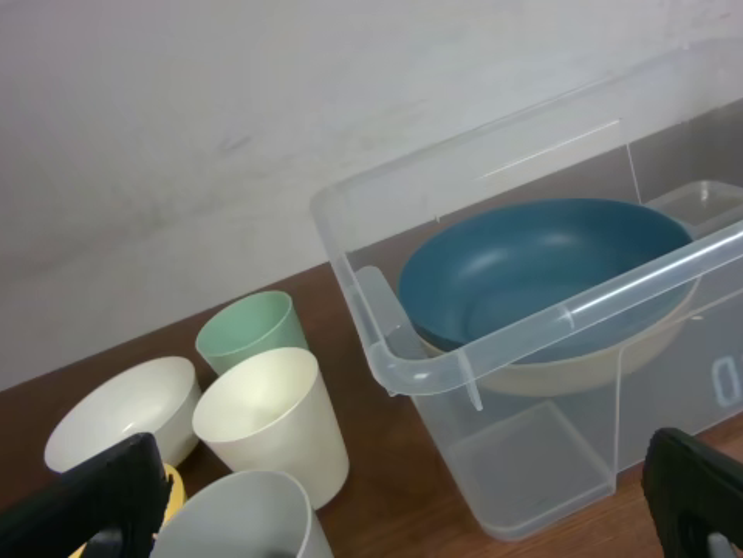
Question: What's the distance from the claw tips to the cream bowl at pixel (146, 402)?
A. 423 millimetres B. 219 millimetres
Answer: A. 423 millimetres

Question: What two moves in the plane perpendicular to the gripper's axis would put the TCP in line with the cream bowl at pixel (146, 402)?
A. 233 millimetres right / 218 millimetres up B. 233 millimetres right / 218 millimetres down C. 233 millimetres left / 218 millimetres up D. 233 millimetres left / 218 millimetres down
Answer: D. 233 millimetres left / 218 millimetres down

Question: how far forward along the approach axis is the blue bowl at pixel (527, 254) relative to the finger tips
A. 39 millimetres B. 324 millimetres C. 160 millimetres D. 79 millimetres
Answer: B. 324 millimetres

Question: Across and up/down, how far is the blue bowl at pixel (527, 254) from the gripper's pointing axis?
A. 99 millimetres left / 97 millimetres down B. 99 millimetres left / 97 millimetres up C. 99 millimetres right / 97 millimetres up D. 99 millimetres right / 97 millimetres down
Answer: D. 99 millimetres right / 97 millimetres down

